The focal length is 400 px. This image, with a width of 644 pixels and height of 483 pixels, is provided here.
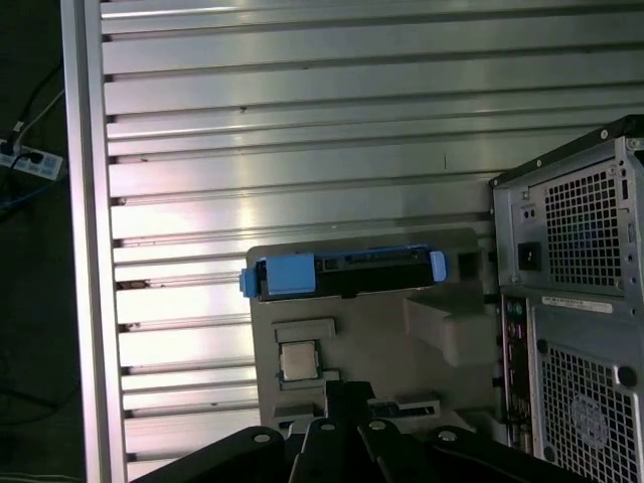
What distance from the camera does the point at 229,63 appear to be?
38.7 centimetres

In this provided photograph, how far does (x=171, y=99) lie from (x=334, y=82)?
159 millimetres

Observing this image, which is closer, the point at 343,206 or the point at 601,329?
the point at 601,329

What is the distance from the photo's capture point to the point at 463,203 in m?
0.385

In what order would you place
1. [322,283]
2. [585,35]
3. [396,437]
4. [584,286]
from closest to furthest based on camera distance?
[396,437] → [322,283] → [584,286] → [585,35]

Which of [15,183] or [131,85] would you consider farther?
[15,183]

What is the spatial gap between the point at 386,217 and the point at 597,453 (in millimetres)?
235

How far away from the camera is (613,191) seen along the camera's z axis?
0.809ft

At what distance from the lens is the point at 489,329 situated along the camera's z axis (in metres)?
0.233

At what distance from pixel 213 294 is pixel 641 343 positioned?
31.9 cm

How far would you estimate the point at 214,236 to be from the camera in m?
0.380

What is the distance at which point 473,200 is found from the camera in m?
0.385

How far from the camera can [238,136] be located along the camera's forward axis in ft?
1.263

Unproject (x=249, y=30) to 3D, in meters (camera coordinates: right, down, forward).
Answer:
(-0.069, -0.211, 0.389)

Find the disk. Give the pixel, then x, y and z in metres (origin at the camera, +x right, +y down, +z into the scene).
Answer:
(342, 275), at (0.013, 0.016, 0.223)

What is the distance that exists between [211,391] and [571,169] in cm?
35.2

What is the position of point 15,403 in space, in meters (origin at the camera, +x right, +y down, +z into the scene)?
(-0.899, 0.464, 1.167)

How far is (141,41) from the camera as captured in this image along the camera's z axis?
0.386 meters
